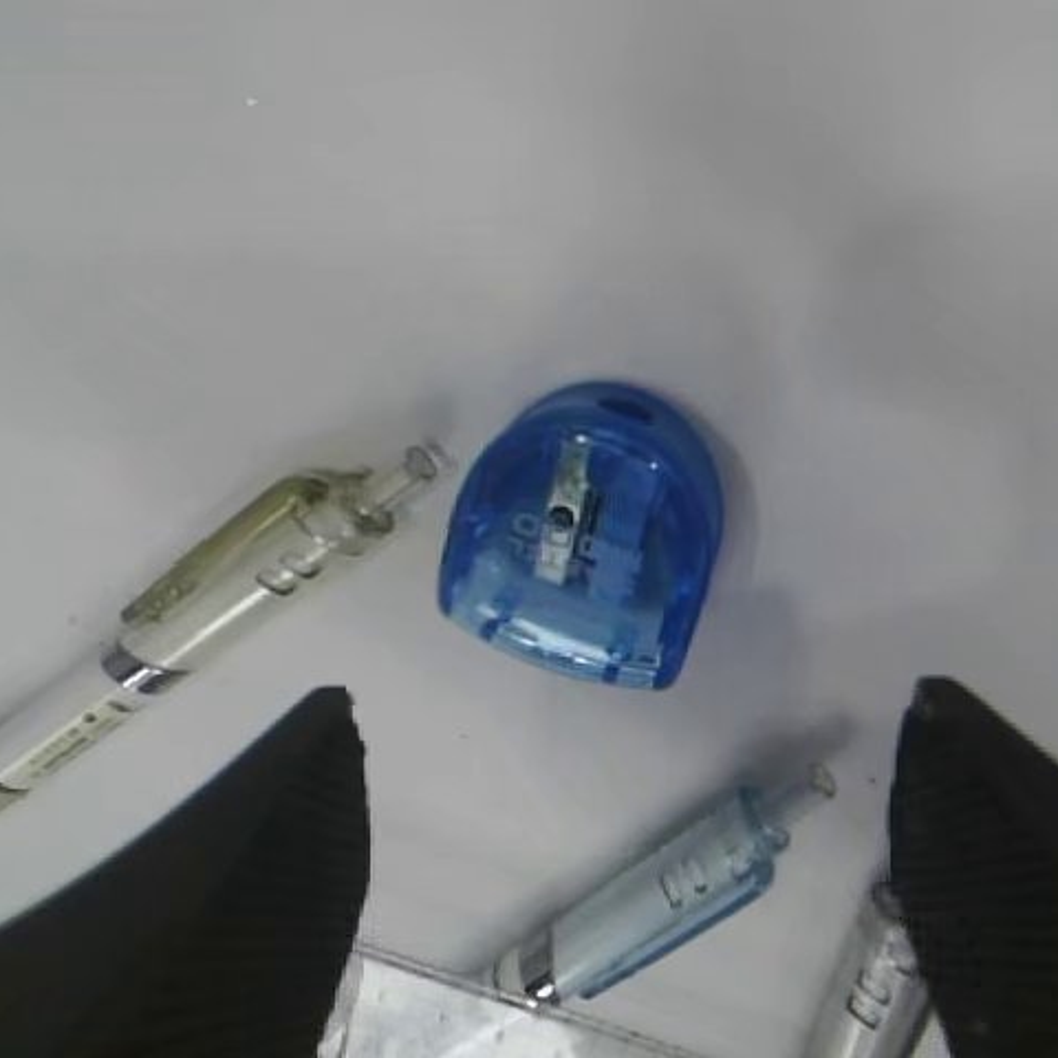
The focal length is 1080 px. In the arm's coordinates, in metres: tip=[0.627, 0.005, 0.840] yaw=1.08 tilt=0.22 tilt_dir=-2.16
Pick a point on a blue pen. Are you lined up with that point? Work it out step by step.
Blue pen: at (660, 891)
Going straight down, the gripper lands at: (662, 593)
Gap right in the image ~ 0.000 m
Gap up in the image ~ -0.053 m
Image right, in the arm's axes = (cos(yaw), sin(yaw)) = (cos(1.08), sin(1.08)) = (0.471, 0.882)
Image up, in the arm's axes = (-sin(yaw), cos(yaw)) = (-0.882, 0.471)
Move = gap right * image right + gap up * image up = 0.000 * (0.471, 0.882) + (-0.053) * (-0.882, 0.471) = (0.047, -0.025) m
Target = tip + move = (0.627, 0.005) + (0.047, -0.025) = (0.674, -0.020) m
Distance to move = sqrt(0.047**2 + (-0.025)**2) = 0.053 m
Lined up (within 0.02 m)? 0.053 >= 0.02, so no
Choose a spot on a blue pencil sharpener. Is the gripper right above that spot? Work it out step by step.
Blue pencil sharpener: at (580, 538)
Going straight down, the gripper lands at: (662, 593)
Gap right in the image ~ -0.011 m
Gap up in the image ~ 0.006 m
Image right, in the arm's axes = (cos(yaw), sin(yaw)) = (cos(1.08), sin(1.08)) = (0.471, 0.882)
Image up, in the arm's axes = (-sin(yaw), cos(yaw)) = (-0.882, 0.471)
Move = gap right * image right + gap up * image up = -0.011 * (0.471, 0.882) + 0.006 * (-0.882, 0.471) = (-0.010, -0.007) m
Target = tip + move = (0.627, 0.005) + (-0.010, -0.007) = (0.617, -0.002) m
Distance to move = sqrt((-0.010)**2 + (-0.007)**2) = 0.012 m
Lined up (within 0.02 m)? 0.012 < 0.02, so yes
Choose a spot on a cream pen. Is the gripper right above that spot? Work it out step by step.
Cream pen: at (190, 640)
Going straight down, the gripper lands at: (662, 593)
Gap right in the image ~ -0.074 m
Gap up in the image ~ -0.018 m
Image right, in the arm's axes = (cos(yaw), sin(yaw)) = (cos(1.08), sin(1.08)) = (0.471, 0.882)
Image up, in the arm's axes = (-sin(yaw), cos(yaw)) = (-0.882, 0.471)
Move = gap right * image right + gap up * image up = -0.074 * (0.471, 0.882) + (-0.018) * (-0.882, 0.471) = (-0.019, -0.074) m
Target = tip + move = (0.627, 0.005) + (-0.019, -0.074) = (0.608, -0.069) m
Distance to move = sqrt((-0.019)**2 + (-0.074)**2) = 0.076 m
Lined up (within 0.02 m)? 0.076 >= 0.02, so no
